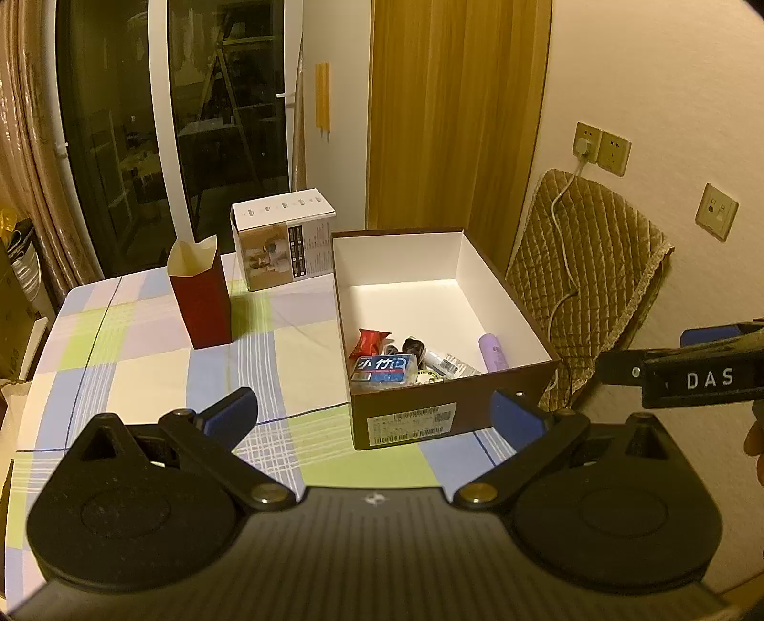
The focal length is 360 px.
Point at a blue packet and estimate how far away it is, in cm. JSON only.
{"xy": [382, 370], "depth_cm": 45.3}
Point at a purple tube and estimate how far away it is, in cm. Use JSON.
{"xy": [493, 351], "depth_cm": 50.5}
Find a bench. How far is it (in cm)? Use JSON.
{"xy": [143, 363], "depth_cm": 49.0}
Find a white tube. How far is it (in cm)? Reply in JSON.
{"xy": [449, 366], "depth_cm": 48.7}
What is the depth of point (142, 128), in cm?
131.5
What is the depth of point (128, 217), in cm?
157.5
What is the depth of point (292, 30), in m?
1.187
